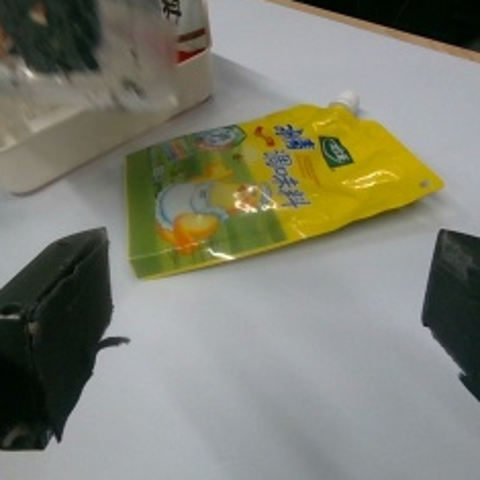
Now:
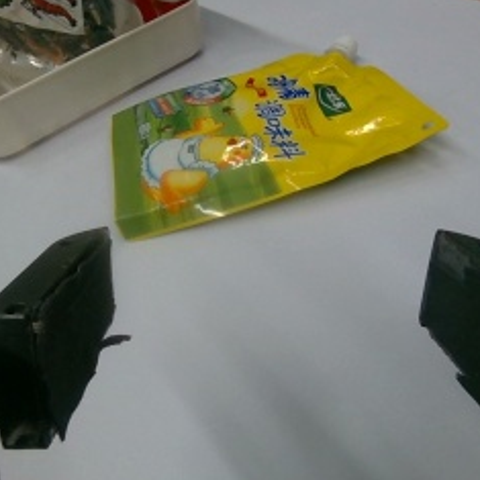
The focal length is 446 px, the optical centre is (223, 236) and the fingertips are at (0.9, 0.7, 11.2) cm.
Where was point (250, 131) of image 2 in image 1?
[259, 179]
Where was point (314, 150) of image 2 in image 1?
[319, 200]
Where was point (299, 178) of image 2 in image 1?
[305, 226]
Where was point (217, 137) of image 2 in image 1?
[228, 184]
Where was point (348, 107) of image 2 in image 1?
[350, 159]
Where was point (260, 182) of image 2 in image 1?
[268, 229]
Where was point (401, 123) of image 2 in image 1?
[400, 179]
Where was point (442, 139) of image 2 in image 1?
[439, 197]
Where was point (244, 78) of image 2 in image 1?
[252, 126]
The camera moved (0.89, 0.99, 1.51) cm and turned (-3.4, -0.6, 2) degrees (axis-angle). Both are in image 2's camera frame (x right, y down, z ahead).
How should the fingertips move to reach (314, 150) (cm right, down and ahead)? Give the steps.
Same point in image 1: (319, 200)
Lens distortion: small
Corrected for the turn = (319, 200) rotated by (3.4, 0.6, -2) degrees = (323, 170)
Disparity in y = 170 − 150 = 20 px
Pixels from centre = 170 − 236 = -66 px
Depth = (focal length × move down − pixels from centre × move ahead) ÷ disparity = (446 × 0.99 − (-66) × 1.51) ÷ 20 = (441.54 − (-99.66)) ÷ 20 = 541.2 ÷ 20 = 27.1 cm
Right of the camera = (x − centre x) × depth ÷ focal length = (314 − 223) × 27.1 ÷ 446 = 5.5 cm
Down from the camera = (y − centre y) × depth ÷ focal length = (150 − 236) × 27.1 ÷ 446 = -5.2 cm
Offset = (right, down, depth) − fingertips = (5.5, -5.2, 27.1) − (0.9, 0.7, 11.2) = (4.6, -5.9, 15.9) cm
Would closing now pinch that exact spot? no
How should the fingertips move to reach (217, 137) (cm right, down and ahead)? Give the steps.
Same point in image 1: (228, 184)
Lens distortion: small
Corrected for the turn = (228, 184) rotated by (3.4, 0.6, -2) degrees = (230, 157)
Disparity in y = 157 − 137 = 20 px
Pixels from centre = 157 − 236 = -79 px
Depth = (focal length × move down − pixels from centre × move ahead) ÷ disparity = (446 × 0.99 − (-79) × 1.51) ÷ 20 = (441.54 − (-119.29)) ÷ 20 = 560.83 ÷ 20 = 28.0 cm
Right of the camera = (x − centre x) × depth ÷ focal length = (217 − 223) × 28.0 ÷ 446 = -0.4 cm
Down from the camera = (y − centre y) × depth ÷ focal length = (137 − 236) × 28.0 ÷ 446 = -6.2 cm
Offset = (right, down, depth) − fingertips = (-0.4, -6.2, 28.0) − (0.9, 0.7, 11.2) = (-1.3, -6.9, 16.8) cm
Would closing now pinch that exact spot? no
